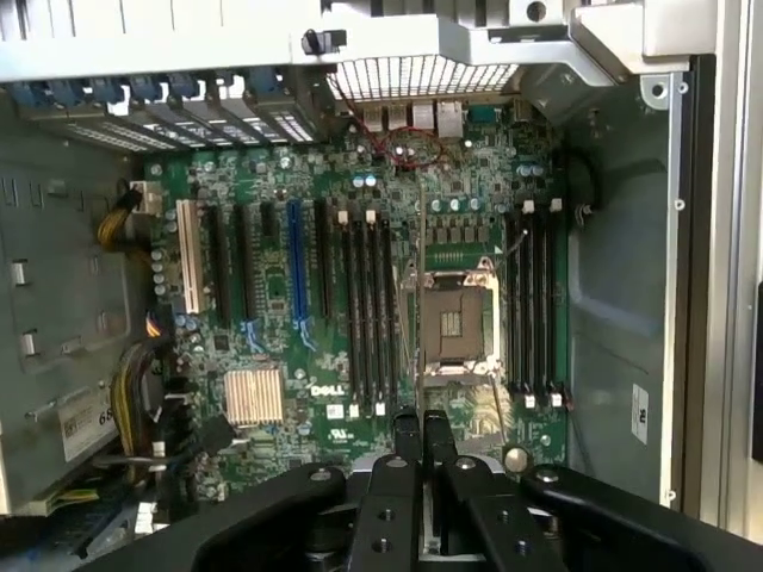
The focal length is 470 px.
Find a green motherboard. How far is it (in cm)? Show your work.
Position in the image: (287, 253)
Opposite edges: (174, 322), (565, 279)
Apparent size = √((565 − 174)² + (322 − 279)²) = 393 px
Actual size ≈ 30.5 cm
Distance = focal length × actual size ÷ apparent size = 470 × 30.5 ÷ 393 = 36.5 cm
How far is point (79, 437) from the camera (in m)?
0.289
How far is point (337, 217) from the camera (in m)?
0.343
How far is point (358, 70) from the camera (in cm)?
25.6
